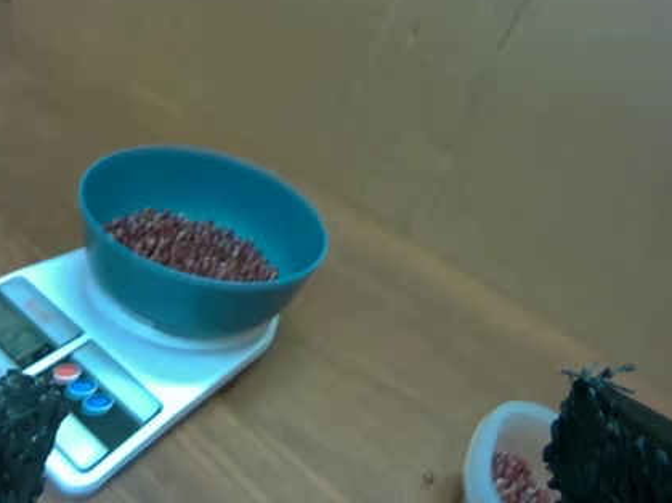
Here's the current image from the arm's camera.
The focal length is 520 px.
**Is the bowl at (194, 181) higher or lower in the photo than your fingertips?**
Higher

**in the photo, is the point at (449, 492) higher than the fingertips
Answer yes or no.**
No

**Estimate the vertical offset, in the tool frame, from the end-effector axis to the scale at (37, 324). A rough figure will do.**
5 inches down

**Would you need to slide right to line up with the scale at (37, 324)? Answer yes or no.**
No

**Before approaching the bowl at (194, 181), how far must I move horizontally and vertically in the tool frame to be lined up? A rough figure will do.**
4 inches to the left and 3 inches down

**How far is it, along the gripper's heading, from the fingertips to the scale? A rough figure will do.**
8 inches

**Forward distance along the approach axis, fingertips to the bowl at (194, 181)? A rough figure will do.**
13 inches

